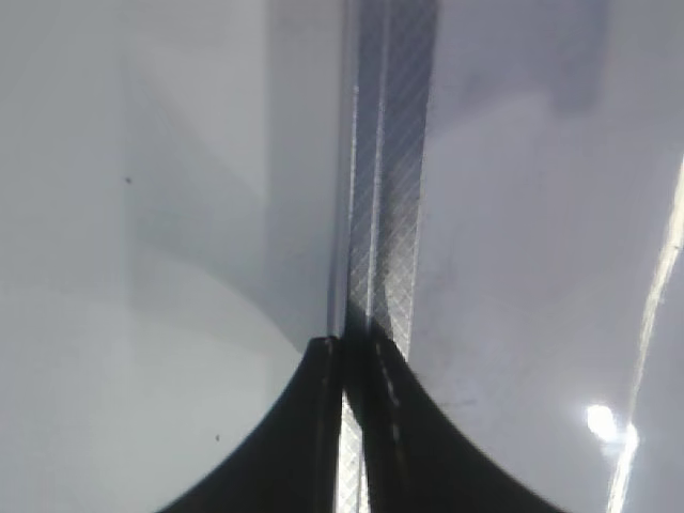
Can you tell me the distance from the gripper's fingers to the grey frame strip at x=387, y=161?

~5.3 cm

